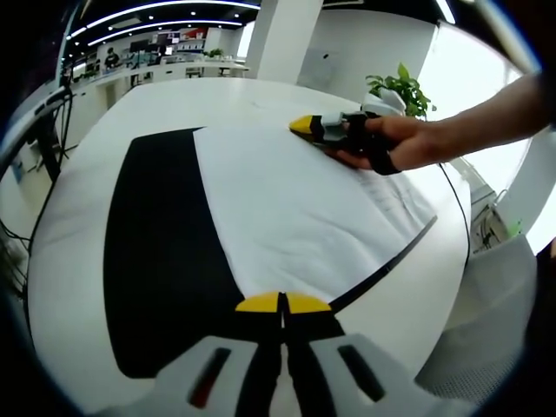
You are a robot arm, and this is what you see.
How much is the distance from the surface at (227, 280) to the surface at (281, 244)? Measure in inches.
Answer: 2.1
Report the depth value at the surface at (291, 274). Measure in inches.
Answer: 5.3
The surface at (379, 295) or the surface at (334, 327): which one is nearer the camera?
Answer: surface at (334, 327)
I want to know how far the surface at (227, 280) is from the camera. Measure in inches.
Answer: 4.8
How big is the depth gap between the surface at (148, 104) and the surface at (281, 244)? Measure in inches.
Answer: 7.5
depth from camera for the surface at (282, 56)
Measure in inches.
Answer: 81.2
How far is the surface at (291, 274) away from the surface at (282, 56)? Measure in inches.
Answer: 120.0
